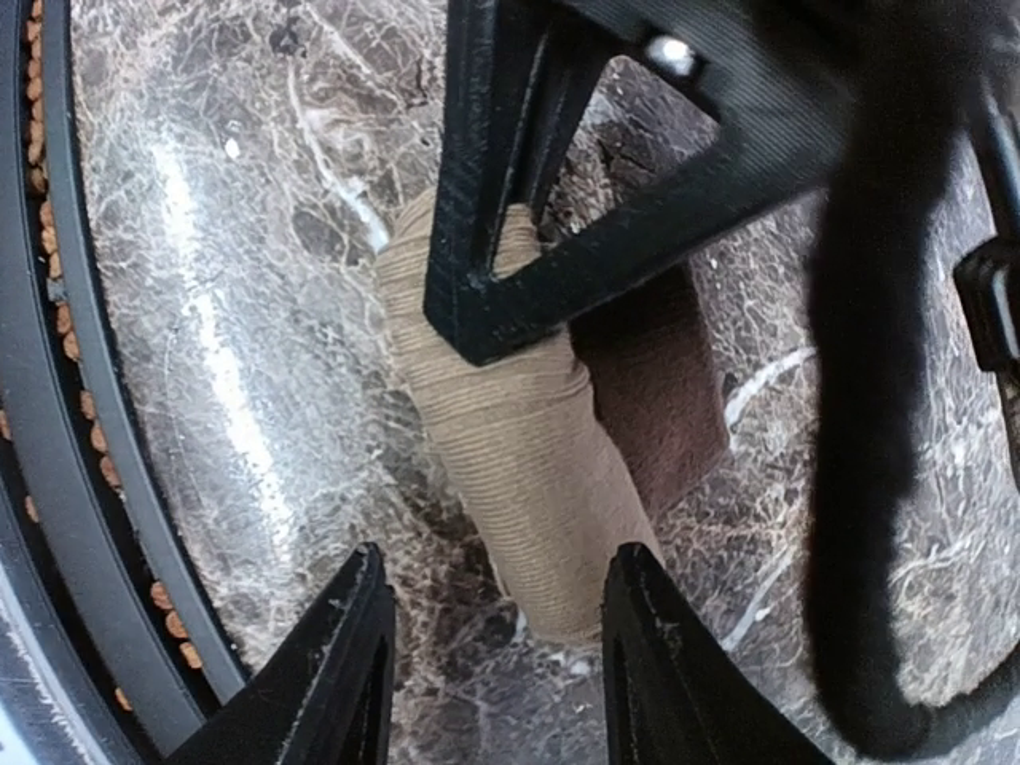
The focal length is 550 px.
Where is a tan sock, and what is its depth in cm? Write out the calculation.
Position in the image: (539, 477)
Edges: (439, 453), (587, 378)
Size in the image = √((587 - 439)² + (453 - 378)²) = 166 px
True size ≈ 3.0 cm
Depth = focal length × true size / size in the image = 550 × 3.0 / 166 = 9.9 cm
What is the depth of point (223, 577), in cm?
11.3
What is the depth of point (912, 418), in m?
0.15
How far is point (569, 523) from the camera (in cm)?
9.6
